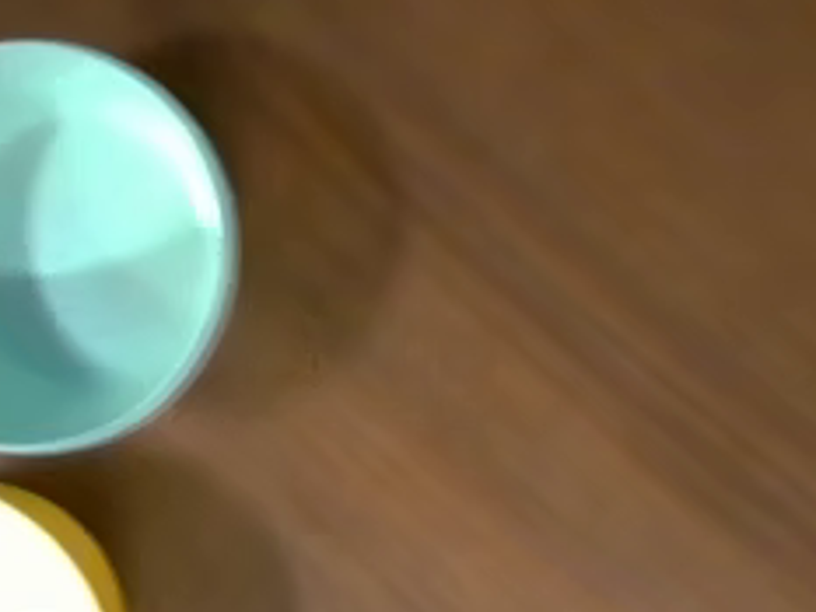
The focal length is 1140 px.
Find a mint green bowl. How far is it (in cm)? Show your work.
Pixel: (26, 215)
Edge pixels: (29, 43), (29, 452)
Apparent size = 452 − 43 = 409 px
Actual size ≈ 12.1 cm
Depth = focal length × actual size ÷ apparent size = 1140 × 12.1 ÷ 409 = 33.7 cm
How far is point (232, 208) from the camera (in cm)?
35.3
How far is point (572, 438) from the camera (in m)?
0.374
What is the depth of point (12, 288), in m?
0.374
